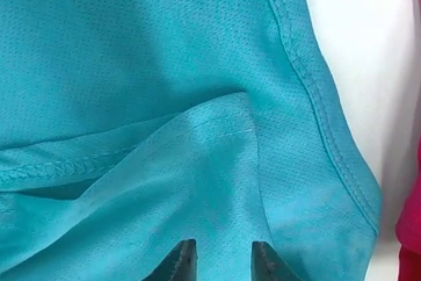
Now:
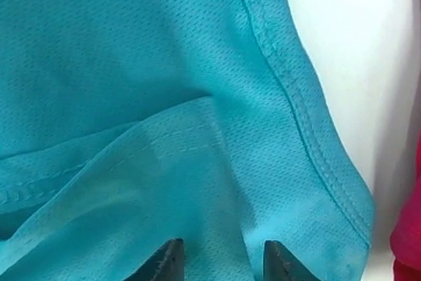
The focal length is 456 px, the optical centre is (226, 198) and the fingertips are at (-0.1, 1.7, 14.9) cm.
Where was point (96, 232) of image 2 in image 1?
[144, 204]
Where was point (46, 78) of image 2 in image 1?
[115, 72]
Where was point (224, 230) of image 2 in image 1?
[250, 208]
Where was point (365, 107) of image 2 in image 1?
[375, 107]
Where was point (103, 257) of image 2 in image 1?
[148, 227]
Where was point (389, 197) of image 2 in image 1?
[395, 189]
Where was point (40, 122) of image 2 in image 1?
[105, 108]
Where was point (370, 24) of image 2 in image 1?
[379, 37]
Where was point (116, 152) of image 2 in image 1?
[165, 135]
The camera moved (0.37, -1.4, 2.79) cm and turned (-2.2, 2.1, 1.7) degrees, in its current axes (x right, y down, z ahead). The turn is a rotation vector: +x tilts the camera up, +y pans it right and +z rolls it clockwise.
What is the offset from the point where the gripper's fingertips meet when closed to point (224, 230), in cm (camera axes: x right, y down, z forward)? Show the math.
Match in image 1: (250, 208)
Lens distortion: small
Corrected for the turn = (250, 208) rotated by (2.2, -2.1, -1.7) degrees = (233, 190)
Shift in y = 190 - 230 = -40 px
Pixels from centre = 190 - 198 = -8 px
Depth = (focal length * move down - pixels from centre * move ahead) / shift = (456 * (-1.4) - (-8) * 2.79) / (-40) = (-638.4 - (-22.32)) / (-40) = -616.08 / (-40) = 15.4 cm
Right of the camera = (x - centre x) * depth / focal length = (224 - 226) * 15.4 / 456 = -0.1 cm
Down from the camera = (y - centre y) * depth / focal length = (230 - 198) * 15.4 / 456 = 1.1 cm
Offset = (right, down, depth) - fingertips = (-0.1, 1.1, 15.4) - (-0.1, 1.7, 14.9) = (0.0, -0.6, 0.5) cm
Would closing now pinch that exact spot? maybe
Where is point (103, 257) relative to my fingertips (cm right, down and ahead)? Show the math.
Match in image 1: (148, 227)
Lens distortion: small
Corrected for the turn = (148, 227) rotated by (2.2, -2.1, -1.7) degrees = (131, 212)
Shift in y = 212 - 257 = -45 px
Pixels from centre = 212 - 198 = 14 px
Depth = (focal length * move down - pixels from centre * move ahead) / shift = (456 * (-1.4) - 14 * 2.79) / (-45) = (-638.4 - 39.06) / (-45) = -677.46 / (-45) = 15.1 cm
Right of the camera = (x - centre x) * depth / focal length = (103 - 226) * 15.1 / 456 = -4.1 cm
Down from the camera = (y - centre y) * depth / focal length = (257 - 198) * 15.1 / 456 = 2.0 cm
Offset = (right, down, depth) - fingertips = (-4.1, 2.0, 15.1) - (-0.1, 1.7, 14.9) = (-4.0, 0.3, 0.2) cm
Would closing now pinch that exact spot? maybe
